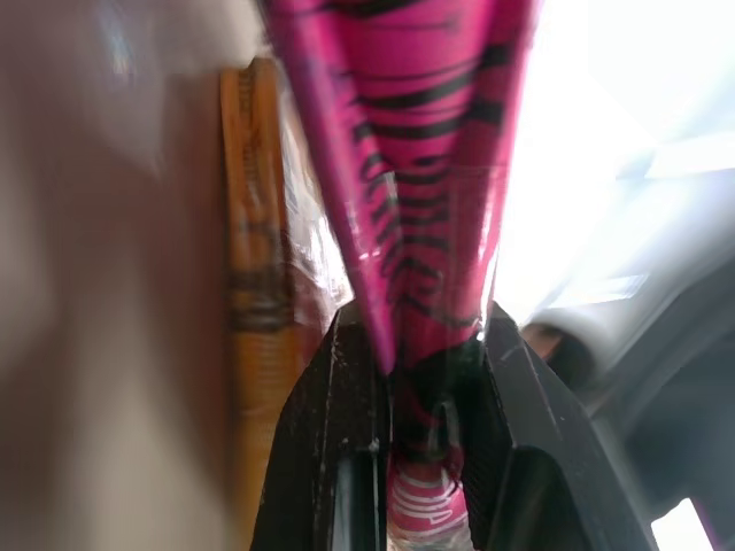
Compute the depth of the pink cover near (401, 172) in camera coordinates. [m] 0.058 meters
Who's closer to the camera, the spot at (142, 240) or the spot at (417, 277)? The spot at (417, 277)
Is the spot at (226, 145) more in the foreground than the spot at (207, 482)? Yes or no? No
